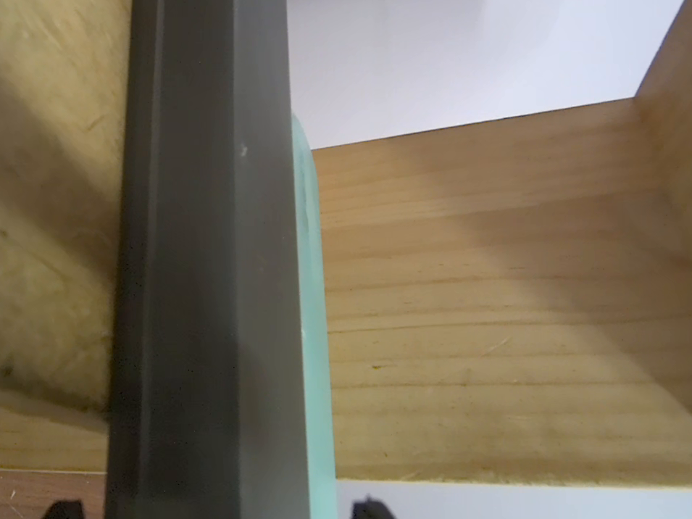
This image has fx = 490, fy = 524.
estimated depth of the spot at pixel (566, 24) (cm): 44.5
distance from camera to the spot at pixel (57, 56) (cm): 7.6
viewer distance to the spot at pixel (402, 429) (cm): 27.3
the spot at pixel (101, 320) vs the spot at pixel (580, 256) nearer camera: spot at pixel (101, 320)
